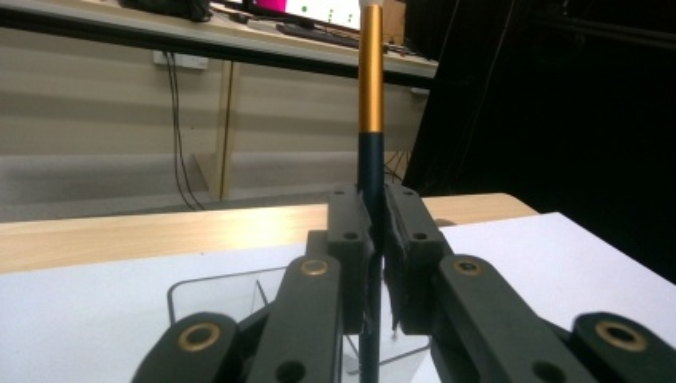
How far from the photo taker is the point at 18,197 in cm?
128.7

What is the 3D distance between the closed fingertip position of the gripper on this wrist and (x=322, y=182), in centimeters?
182.2

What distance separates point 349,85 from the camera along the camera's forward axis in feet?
5.374

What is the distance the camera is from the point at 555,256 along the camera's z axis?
1.587ft

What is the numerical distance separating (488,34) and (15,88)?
5.241ft

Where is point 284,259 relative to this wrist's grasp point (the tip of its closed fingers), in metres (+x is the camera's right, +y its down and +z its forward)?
(-0.064, 0.061, 0.233)

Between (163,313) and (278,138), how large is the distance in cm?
138.5

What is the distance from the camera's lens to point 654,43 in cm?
101.4

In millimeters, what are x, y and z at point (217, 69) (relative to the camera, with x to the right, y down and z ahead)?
(-451, -453, 1283)

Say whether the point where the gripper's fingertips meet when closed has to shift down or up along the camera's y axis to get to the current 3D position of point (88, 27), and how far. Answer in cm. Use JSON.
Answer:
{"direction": "up", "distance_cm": 37.2}

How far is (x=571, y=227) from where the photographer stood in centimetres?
57.5

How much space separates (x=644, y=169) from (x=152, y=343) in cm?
129.2

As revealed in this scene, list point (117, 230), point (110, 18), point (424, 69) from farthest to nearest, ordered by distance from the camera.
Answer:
point (424, 69) > point (110, 18) > point (117, 230)

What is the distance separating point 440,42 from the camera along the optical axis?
197.2cm

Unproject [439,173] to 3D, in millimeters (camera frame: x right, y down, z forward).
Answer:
(465, -83, 1599)

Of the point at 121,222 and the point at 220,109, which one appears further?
the point at 220,109

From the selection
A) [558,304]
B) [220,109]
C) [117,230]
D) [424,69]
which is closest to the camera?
[117,230]

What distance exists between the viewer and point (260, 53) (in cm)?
95.1

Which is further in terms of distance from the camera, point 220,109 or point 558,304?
point 220,109

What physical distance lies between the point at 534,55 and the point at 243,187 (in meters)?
1.397

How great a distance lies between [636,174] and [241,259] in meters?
1.203

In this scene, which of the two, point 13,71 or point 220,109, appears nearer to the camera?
point 13,71

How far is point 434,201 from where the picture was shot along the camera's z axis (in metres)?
0.594

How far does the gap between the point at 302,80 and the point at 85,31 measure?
2.782 feet

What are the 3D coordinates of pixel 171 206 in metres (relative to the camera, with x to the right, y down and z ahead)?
(-0.718, 0.066, 1.479)

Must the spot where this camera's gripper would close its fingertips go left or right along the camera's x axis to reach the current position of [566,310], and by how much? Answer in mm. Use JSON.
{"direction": "right", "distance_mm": 245}

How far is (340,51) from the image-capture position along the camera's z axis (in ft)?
4.762
